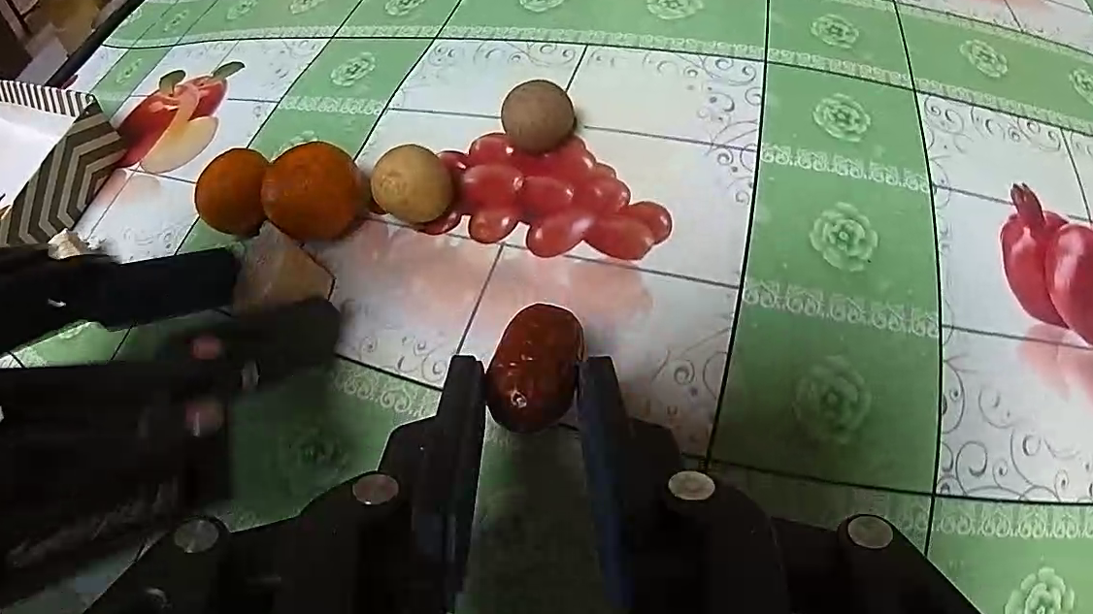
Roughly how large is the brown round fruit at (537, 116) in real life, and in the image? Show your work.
Physical span ≈ 2.2 cm
Endpoints: (526, 81), (549, 150)
Apparent span = √((549 - 526)² + (150 - 81)²) = 73 px
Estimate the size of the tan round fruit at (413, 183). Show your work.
Physical span ≈ 2.5 cm
Endpoints: (375, 164), (452, 203)
Apparent span = √((452 - 375)² + (203 - 164)²) = 86 px
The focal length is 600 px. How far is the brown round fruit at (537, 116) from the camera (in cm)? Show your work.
Depth = focal length · physical span / apparent span = 600 · 2.2 / 73 = 18.1 cm
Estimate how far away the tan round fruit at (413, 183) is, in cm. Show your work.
Depth = focal length · physical span / apparent span = 600 · 2.5 / 86 = 17.4 cm
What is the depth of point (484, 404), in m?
0.109
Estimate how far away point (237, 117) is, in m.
0.242
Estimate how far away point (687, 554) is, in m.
0.067
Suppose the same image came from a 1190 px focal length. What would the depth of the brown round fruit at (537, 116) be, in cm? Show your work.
Depth = focal length · physical span / apparent span = 1190 · 2.2 / 73 = 35.9 cm
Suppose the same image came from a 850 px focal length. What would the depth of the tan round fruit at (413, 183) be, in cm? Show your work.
Depth = focal length · physical span / apparent span = 850 · 2.5 / 86 = 24.7 cm
